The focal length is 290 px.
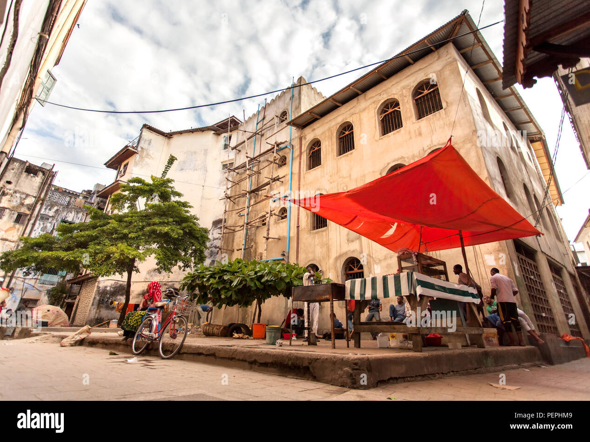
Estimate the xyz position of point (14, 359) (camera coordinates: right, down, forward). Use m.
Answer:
(-4.16, 2.04, 4.29)

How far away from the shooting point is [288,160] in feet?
50.6

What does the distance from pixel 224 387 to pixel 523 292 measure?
26.0 ft

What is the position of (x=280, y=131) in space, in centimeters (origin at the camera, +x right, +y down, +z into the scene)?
(-82, -513, 1661)

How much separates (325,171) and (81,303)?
2032cm

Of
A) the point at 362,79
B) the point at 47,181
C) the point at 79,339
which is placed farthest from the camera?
the point at 47,181

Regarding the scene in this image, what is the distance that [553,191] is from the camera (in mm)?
17984

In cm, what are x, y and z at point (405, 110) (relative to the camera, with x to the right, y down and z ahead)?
(411, -412, 1083)

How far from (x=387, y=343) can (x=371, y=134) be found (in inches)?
353

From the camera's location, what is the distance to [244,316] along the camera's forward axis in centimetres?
1410

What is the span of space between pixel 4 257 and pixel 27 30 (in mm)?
13411

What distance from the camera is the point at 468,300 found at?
480cm

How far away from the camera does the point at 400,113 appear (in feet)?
36.2

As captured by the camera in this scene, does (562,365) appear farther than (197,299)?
No

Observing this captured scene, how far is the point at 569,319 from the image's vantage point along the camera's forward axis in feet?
33.5

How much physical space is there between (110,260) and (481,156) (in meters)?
13.6

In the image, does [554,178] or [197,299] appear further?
[554,178]

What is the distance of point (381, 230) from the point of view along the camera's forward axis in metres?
7.26

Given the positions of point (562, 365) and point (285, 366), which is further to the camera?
point (562, 365)

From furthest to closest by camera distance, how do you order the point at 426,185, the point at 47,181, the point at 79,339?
the point at 47,181, the point at 79,339, the point at 426,185

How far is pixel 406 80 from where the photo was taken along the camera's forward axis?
37.0 feet

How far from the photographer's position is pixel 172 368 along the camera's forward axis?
150 inches

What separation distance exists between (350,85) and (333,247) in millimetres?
7027
